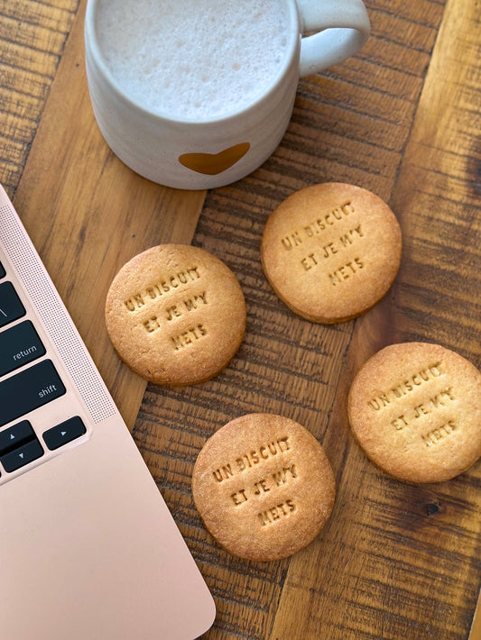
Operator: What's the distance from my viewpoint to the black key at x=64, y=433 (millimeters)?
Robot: In this image, the depth of the black key at x=64, y=433 is roughly 368 millimetres.
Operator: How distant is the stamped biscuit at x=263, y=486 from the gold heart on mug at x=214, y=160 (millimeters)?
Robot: From the gold heart on mug at x=214, y=160 to the stamped biscuit at x=263, y=486 it is 126 millimetres.
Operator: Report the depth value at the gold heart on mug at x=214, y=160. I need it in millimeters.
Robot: In this image, the depth of the gold heart on mug at x=214, y=160 is roughly 365 millimetres.
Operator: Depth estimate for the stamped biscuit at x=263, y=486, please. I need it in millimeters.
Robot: The camera sees the stamped biscuit at x=263, y=486 at a depth of 381 millimetres.
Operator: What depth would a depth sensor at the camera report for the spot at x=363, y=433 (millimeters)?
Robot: The camera is separated from the spot at x=363, y=433 by 386 millimetres.
